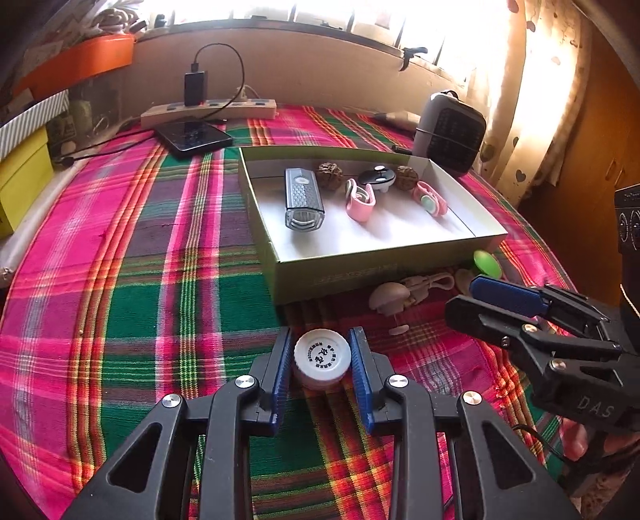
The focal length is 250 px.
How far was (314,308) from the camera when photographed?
0.481 ft

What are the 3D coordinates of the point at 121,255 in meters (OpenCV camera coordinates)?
(-0.146, -0.012, 0.138)

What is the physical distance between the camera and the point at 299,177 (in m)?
0.197

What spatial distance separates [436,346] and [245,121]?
0.412m

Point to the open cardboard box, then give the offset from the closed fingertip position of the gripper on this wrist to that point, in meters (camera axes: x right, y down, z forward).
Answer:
(360,263), offset (0.023, -0.039, 0.009)

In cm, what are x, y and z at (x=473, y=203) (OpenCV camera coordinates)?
(17.7, -7.8, 23.7)

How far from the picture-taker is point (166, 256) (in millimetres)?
147

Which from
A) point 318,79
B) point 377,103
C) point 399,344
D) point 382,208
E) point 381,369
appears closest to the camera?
point 381,369

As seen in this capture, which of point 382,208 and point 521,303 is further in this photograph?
point 382,208

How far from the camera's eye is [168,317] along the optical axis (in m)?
0.122

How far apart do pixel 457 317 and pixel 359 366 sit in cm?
6.6

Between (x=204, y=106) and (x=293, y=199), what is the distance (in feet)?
1.110

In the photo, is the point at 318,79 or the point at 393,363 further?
the point at 318,79

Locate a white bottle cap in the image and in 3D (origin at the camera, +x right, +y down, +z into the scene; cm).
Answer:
[322, 354], at (0.1, 3.8, 10.8)

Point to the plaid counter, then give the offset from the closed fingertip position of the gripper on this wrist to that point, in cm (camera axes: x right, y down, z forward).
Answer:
[140,280], offset (-11.8, -2.9, 0.0)

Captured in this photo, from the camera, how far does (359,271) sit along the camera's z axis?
14.4 cm

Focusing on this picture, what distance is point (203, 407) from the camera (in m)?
0.067

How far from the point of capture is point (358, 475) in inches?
3.45

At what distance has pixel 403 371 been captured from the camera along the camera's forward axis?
130 millimetres

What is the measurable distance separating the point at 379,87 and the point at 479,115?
34.4cm
